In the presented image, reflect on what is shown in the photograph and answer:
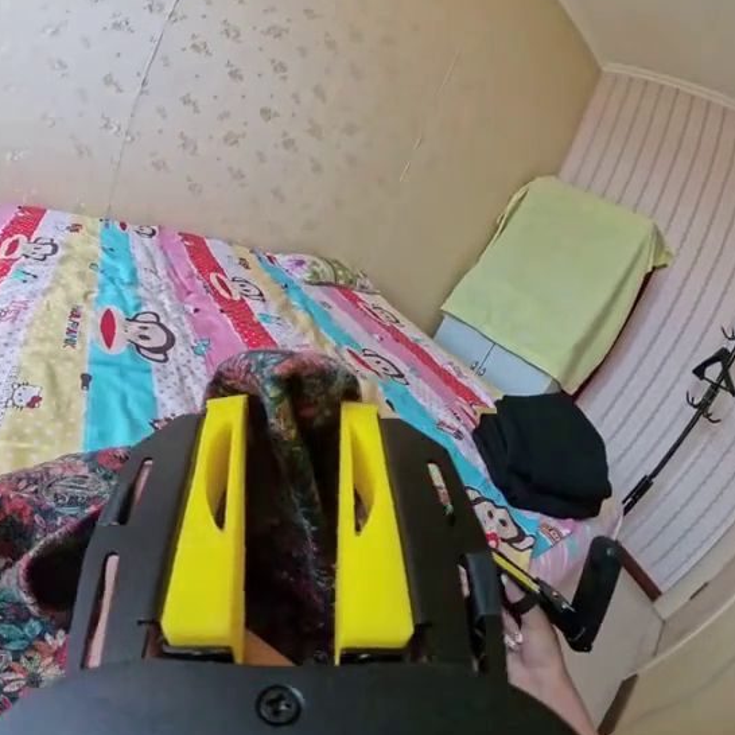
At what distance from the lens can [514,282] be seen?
242.0 centimetres

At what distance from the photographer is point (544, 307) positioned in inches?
89.15

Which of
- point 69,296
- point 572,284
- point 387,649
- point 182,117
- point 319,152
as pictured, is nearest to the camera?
point 387,649

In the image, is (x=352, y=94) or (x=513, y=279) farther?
(x=513, y=279)

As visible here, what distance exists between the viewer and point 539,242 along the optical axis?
2357mm

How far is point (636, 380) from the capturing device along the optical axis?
7.511 ft

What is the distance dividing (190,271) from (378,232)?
47.18 inches

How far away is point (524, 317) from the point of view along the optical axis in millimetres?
2337

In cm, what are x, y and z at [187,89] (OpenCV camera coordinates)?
(-65.6, -115.3, 120.5)

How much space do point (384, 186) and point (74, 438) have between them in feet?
6.40

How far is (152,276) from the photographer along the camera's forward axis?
3.245 feet

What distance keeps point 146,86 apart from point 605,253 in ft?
8.18

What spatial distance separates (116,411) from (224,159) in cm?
139.7

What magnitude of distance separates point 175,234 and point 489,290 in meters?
1.95

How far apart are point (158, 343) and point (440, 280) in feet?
7.10

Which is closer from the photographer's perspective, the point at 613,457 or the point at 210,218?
the point at 210,218

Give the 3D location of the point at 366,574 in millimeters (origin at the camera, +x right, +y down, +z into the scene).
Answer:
(1, 41, 69)

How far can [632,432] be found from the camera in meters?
2.28

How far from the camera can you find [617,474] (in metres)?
2.30

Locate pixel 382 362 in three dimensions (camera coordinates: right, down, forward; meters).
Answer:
(0.049, -0.016, 1.189)

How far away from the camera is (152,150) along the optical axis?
1.26 metres

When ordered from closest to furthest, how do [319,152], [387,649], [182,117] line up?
1. [387,649]
2. [182,117]
3. [319,152]

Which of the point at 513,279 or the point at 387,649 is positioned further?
the point at 513,279
